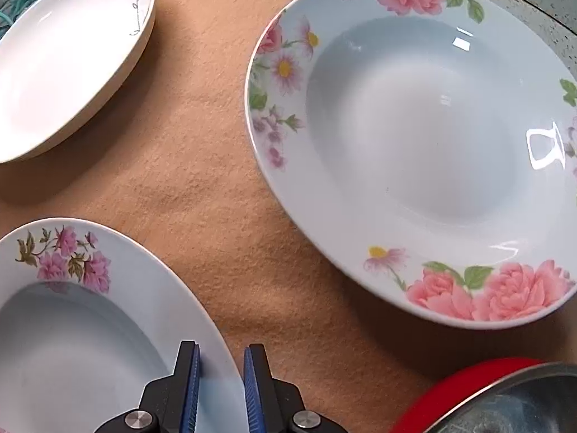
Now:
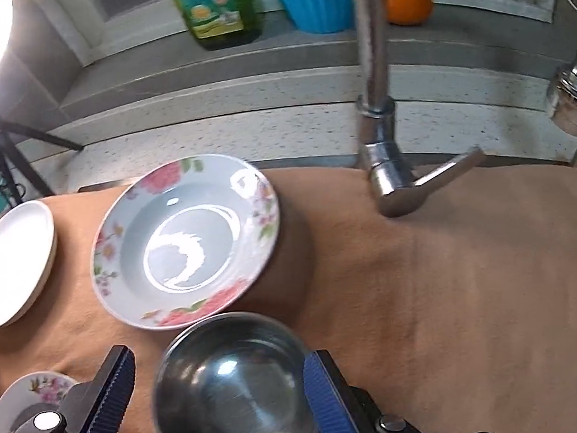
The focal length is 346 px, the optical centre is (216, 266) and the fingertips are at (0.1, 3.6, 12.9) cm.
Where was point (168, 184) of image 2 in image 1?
[415, 8]
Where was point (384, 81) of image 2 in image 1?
out of view
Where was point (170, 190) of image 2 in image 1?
[421, 20]
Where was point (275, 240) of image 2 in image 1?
out of view
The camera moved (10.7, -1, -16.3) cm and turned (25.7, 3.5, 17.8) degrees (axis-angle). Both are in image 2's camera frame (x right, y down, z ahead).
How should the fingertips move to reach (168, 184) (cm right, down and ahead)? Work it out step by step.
Match in image 1: (415, 8)
Lens distortion: too large to triangulate
Estimated depth ≈ 34.0 cm
Right of the camera ≈ -4.9 cm
Down from the camera ≈ -8.3 cm
Offset = (right, down, depth) − fingertips = (-4.9, -8.3, 34.0) − (0.1, 3.6, 12.9) = (-5.0, -11.9, 21.1) cm
If I closed now, would that point be between the fingertips? no
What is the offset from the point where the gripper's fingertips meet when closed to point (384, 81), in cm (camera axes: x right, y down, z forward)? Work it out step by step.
Match in image 1: out of view, so can't triangulate
Estimated depth ≈ 20.6 cm
Right of the camera ≈ 12.4 cm
Down from the camera ≈ -13.6 cm
Offset = (right, down, depth) − fingertips = (12.4, -13.6, 20.6) − (0.1, 3.6, 12.9) = (12.3, -17.2, 7.7) cm
If I closed now, would that point be between the fingertips? no
